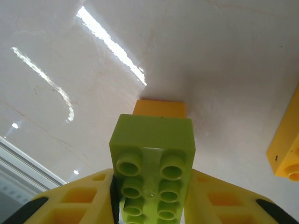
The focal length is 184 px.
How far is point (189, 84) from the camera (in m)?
0.112
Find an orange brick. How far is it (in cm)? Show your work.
Pixel: (160, 107)
Edges: (134, 106), (185, 110)
Apparent span = sqrt((185 - 134)**2 + (110 - 106)**2) = 51 px
Real span ~ 3.2 cm
Depth = focal length * real span / apparent span = 184 * 3.2 / 51 = 11.5 cm
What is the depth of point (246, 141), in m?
0.127
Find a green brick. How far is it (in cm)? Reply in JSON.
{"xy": [152, 145], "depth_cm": 7.0}
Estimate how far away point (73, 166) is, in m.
0.193
